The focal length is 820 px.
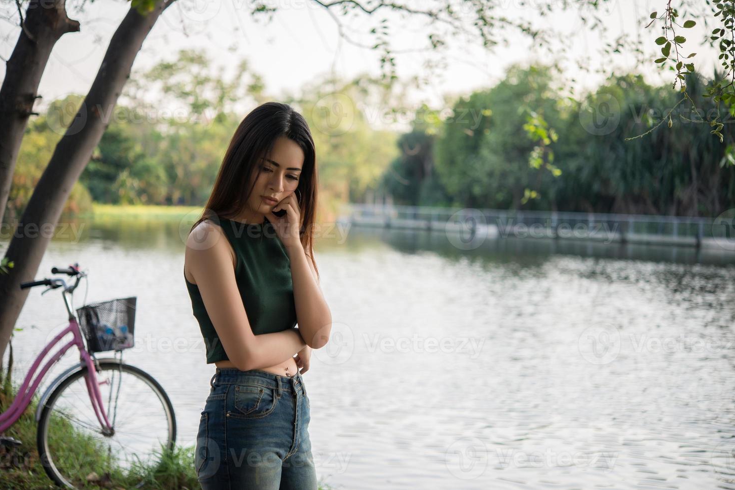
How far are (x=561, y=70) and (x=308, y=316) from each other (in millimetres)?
5066

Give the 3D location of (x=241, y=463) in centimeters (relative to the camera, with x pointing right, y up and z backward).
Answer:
(-30, -52, -193)

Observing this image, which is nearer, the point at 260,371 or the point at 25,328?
the point at 260,371

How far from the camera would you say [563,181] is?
39722 mm

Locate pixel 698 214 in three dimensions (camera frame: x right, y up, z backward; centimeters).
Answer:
(1338, 125, -3297)

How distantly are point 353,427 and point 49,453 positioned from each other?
9.14 ft

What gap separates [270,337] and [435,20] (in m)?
4.94

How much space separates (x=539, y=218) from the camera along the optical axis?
3803 centimetres

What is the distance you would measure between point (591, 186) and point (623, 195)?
1831mm

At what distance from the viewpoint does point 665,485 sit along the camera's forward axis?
203 inches

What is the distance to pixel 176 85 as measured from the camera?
50.0 feet

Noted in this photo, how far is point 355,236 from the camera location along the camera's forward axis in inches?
1531

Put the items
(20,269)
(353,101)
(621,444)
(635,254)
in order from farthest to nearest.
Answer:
(353,101), (635,254), (621,444), (20,269)

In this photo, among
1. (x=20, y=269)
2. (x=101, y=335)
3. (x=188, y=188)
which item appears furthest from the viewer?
(x=188, y=188)

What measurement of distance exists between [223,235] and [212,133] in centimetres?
4666

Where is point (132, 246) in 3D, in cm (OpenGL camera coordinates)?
(-717, -5, -2486)

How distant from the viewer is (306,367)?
229 cm

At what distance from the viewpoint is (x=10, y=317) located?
4.68 meters

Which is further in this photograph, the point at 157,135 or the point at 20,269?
the point at 157,135

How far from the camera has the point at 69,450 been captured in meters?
4.54

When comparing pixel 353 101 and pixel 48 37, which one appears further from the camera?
pixel 353 101

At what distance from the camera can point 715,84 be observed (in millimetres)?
2871

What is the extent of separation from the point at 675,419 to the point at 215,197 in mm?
5763
